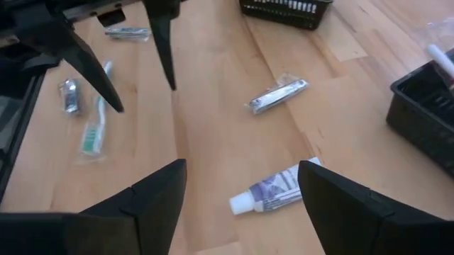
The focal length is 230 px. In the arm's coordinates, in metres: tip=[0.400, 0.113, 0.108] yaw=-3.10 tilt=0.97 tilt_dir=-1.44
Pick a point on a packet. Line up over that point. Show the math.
Packet: pixel (279, 95)
Going straight down, the gripper lands at: (253, 224)
Gap right in the image ≈ 0.041 m
Gap up in the image ≈ 0.139 m
Image right, in the arm's axes = (cos(yaw), sin(yaw)) = (cos(-3.10), sin(-3.10)) = (-0.999, -0.042)
Image up, in the arm's axes = (-sin(yaw), cos(yaw)) = (0.042, -0.999)
Move = gap right × image right + gap up × image up = 0.041 × (-0.999, -0.042) + 0.139 × (0.042, -0.999) = (-0.035, -0.141) m
Target = tip + move = (0.400, 0.113) + (-0.035, -0.141) = (0.365, -0.028) m
Length of the move = √((-0.035)² + (-0.141)²) = 0.145 m
Lined up before moving (within 0.02 m)? 0.145 ≥ 0.02, so no
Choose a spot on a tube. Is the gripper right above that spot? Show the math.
Tube: pixel (276, 191)
Going straight down, the gripper lands at: (253, 224)
Gap right in the image ≈ 0.023 m
Gap up in the image ≈ 0.022 m
Image right, in the arm's axes = (cos(yaw), sin(yaw)) = (cos(-3.10), sin(-3.10)) = (-0.999, -0.042)
Image up, in the arm's axes = (-sin(yaw), cos(yaw)) = (0.042, -0.999)
Move = gap right × image right + gap up × image up = 0.023 × (-0.999, -0.042) + 0.022 × (0.042, -0.999) = (-0.022, -0.023) m
Target = tip + move = (0.400, 0.113) + (-0.022, -0.023) = (0.378, 0.090) m
Length of the move = √((-0.022)² + (-0.023)²) = 0.032 m
Lined up (within 0.02 m)? 0.032 ≥ 0.02, so no
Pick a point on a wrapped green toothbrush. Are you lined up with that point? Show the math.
Wrapped green toothbrush: pixel (93, 134)
Going straight down, the gripper lands at: (253, 224)
Gap right in the image ≈ -0.181 m
Gap up in the image ≈ 0.101 m
Image right, in the arm's axes = (cos(yaw), sin(yaw)) = (cos(-3.10), sin(-3.10)) = (-0.999, -0.042)
Image up, in the arm's axes = (-sin(yaw), cos(yaw)) = (0.042, -0.999)
Move = gap right × image right + gap up × image up = -0.181 × (-0.999, -0.042) + 0.101 × (0.042, -0.999) = (0.185, -0.093) m
Target = tip + move = (0.400, 0.113) + (0.185, -0.093) = (0.585, 0.020) m
Length of the move = √(0.185² + (-0.093)²) = 0.207 m
Lined up (within 0.02 m)? 0.207 ≥ 0.02, so no
